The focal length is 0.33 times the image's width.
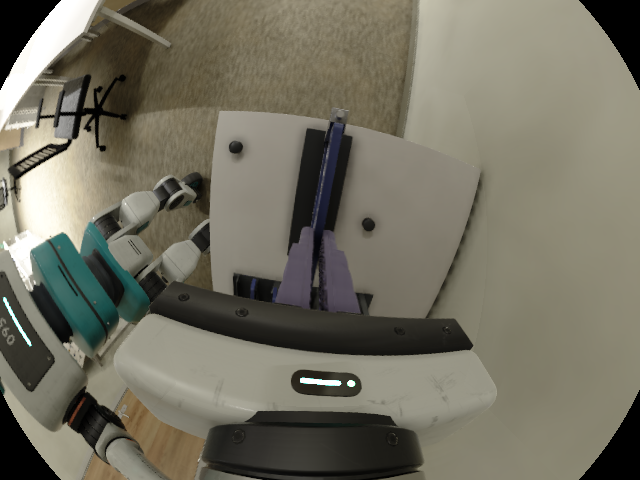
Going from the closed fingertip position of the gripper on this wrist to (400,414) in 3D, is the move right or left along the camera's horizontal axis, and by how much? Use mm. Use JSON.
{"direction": "right", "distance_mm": 24}

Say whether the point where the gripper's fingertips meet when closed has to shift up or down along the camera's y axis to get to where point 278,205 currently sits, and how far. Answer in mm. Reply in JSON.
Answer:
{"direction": "up", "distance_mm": 72}

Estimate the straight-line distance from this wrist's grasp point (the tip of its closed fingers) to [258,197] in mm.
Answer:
271

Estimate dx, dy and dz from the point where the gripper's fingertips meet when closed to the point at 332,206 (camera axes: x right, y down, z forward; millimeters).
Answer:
(28, -67, 212)

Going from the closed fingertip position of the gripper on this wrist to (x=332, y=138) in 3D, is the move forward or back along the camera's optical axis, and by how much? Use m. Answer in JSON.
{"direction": "back", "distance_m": 0.047}

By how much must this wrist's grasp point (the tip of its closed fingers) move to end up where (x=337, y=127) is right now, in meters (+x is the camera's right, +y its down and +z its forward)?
(0.018, -0.092, -0.050)

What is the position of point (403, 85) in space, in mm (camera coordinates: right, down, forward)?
(477, -882, 926)

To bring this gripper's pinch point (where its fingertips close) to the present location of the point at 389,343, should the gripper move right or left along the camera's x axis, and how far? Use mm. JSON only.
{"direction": "right", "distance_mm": 28}

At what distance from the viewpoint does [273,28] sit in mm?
783

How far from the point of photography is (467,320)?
0.399 m

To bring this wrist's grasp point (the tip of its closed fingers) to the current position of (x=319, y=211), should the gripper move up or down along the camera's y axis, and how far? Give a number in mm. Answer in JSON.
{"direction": "up", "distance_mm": 25}

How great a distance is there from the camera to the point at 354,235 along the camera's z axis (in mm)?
463

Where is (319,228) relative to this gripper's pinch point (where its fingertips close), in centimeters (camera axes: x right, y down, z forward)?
(0.3, -1.0, -1.8)

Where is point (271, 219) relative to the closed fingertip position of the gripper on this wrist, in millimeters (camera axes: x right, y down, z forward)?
(-101, -44, 240)

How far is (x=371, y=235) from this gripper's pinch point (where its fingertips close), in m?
0.281

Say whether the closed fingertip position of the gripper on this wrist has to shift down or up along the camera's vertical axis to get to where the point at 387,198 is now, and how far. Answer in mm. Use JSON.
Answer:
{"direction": "up", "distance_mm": 88}

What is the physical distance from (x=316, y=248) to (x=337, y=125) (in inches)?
4.38

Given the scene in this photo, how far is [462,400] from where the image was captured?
41 millimetres
